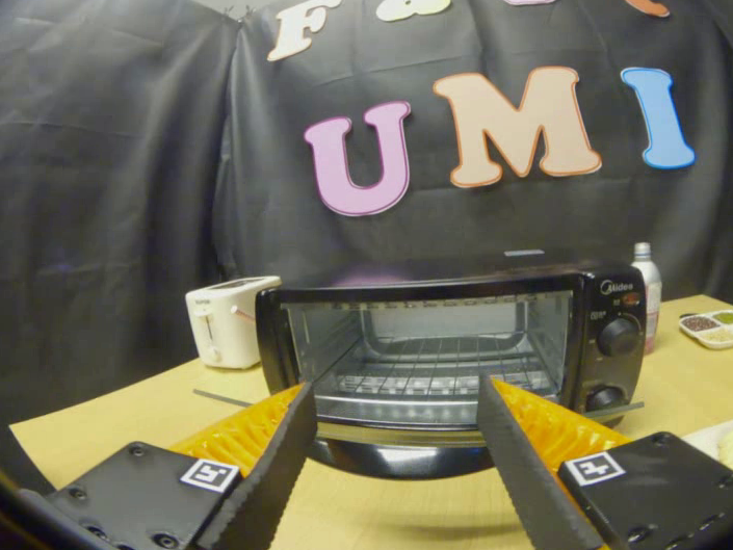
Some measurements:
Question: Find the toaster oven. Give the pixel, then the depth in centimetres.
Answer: <448, 344>, 47 cm

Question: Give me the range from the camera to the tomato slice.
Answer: tomato slice not found

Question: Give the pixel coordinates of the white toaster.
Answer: <228, 319>

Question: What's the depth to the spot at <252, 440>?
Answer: approximately 10 cm

